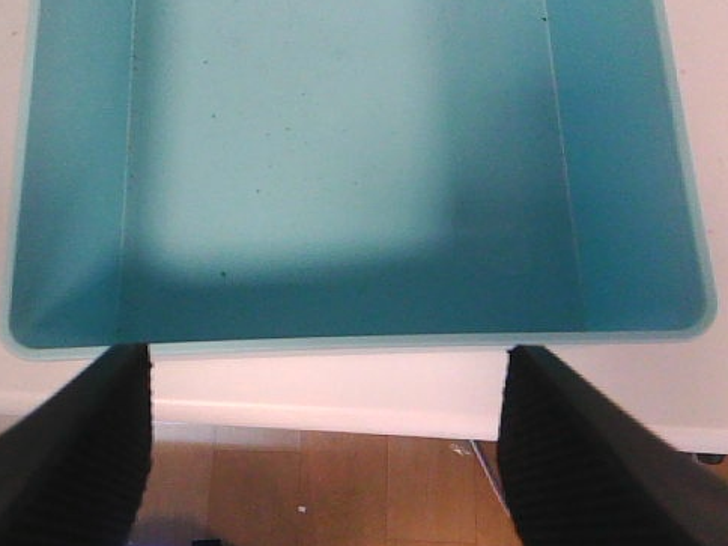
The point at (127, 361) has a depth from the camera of 4.1 inches.
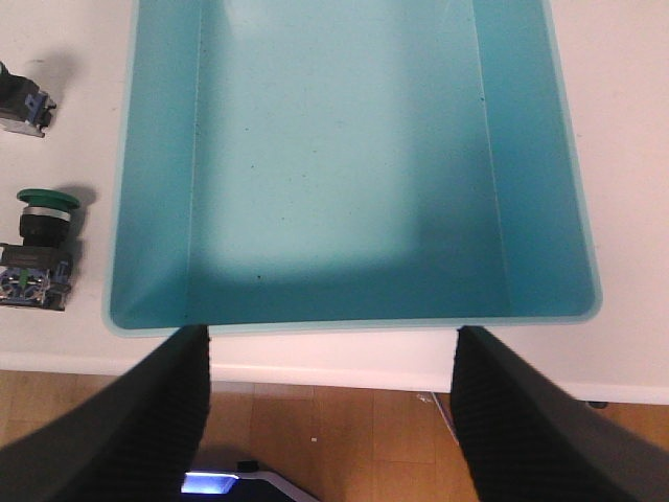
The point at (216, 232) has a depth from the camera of 14.0 inches.
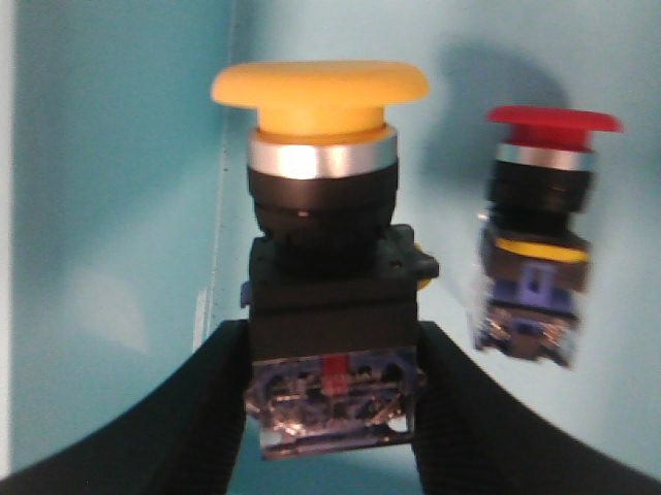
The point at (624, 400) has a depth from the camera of 7.5 inches.
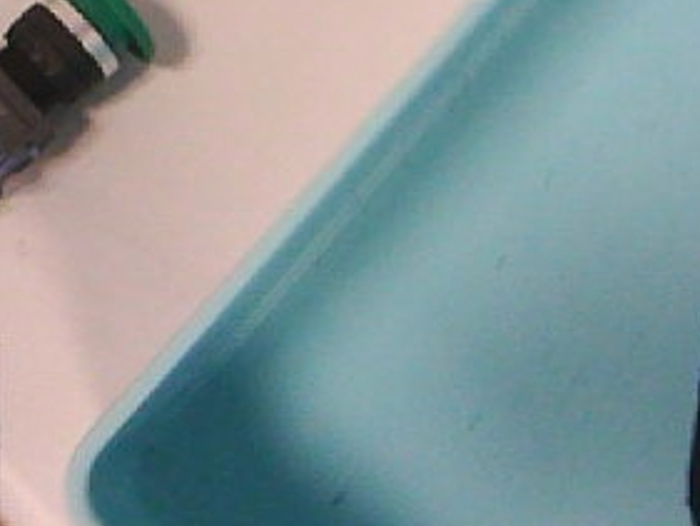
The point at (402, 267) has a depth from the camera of 14.2 inches.
